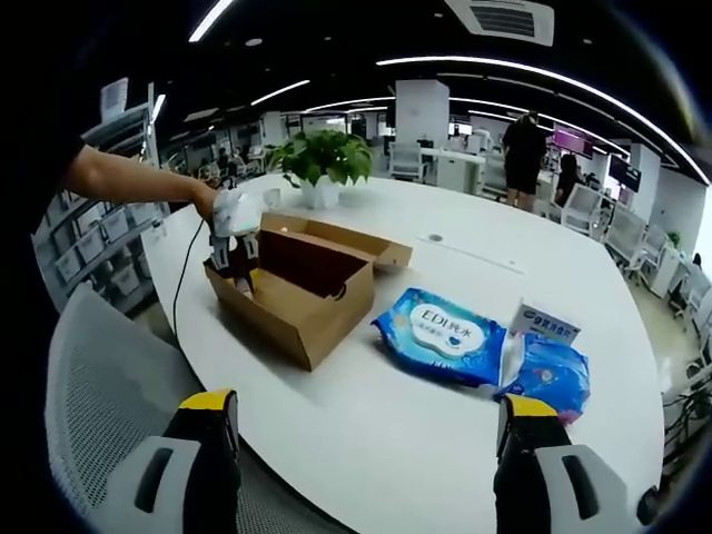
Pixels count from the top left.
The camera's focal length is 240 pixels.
Q: How far does the spot at 194,165 lie from the point of view of this shot? Measure in m. Answer in JSON.
A: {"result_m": 4.21}
Q: Could you estimate how far the spot at 198,361 is from the camera? Measure in m. Answer in JSON.
A: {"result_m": 0.30}
Q: Quick sanity check: the spot at 249,118 more than 2 m out from the camera? Answer in JSON.
A: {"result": true}
